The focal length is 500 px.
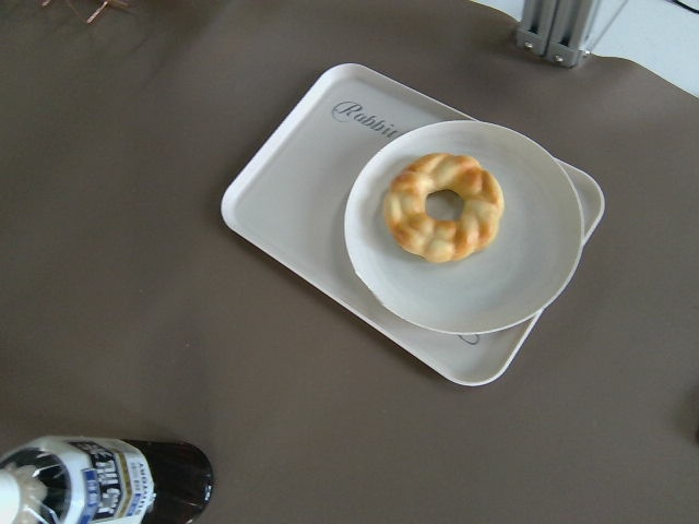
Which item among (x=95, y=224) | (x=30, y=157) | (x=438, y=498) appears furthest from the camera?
(x=30, y=157)

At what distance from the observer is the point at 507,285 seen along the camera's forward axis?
42.5 centimetres

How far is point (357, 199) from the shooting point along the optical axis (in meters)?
0.465

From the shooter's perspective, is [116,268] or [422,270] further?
[116,268]

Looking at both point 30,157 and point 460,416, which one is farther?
point 30,157

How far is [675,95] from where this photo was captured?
471 millimetres

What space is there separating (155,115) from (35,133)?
0.496ft

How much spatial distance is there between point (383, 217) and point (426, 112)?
0.407 ft

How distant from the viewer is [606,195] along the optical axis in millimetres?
447

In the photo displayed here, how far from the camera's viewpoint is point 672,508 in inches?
14.05

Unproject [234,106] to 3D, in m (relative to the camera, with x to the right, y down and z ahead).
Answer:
(-0.128, -0.169, 0.554)

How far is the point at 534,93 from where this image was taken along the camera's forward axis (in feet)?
1.628

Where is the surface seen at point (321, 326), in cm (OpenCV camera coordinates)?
(-2.6, 5.9, 44.7)

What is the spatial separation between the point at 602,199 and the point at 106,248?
0.475 m

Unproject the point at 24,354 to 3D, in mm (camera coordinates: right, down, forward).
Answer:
(-315, 91, 487)

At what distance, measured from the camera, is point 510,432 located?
0.392 meters

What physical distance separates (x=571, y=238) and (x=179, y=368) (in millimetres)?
358

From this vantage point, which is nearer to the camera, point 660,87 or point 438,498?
point 438,498

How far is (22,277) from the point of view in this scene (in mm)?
519

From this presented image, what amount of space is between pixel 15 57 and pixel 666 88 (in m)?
0.752

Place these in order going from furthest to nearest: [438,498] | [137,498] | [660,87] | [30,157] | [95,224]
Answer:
[30,157] → [95,224] → [660,87] → [438,498] → [137,498]

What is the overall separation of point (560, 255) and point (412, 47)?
0.279 meters

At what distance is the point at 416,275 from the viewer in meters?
0.444
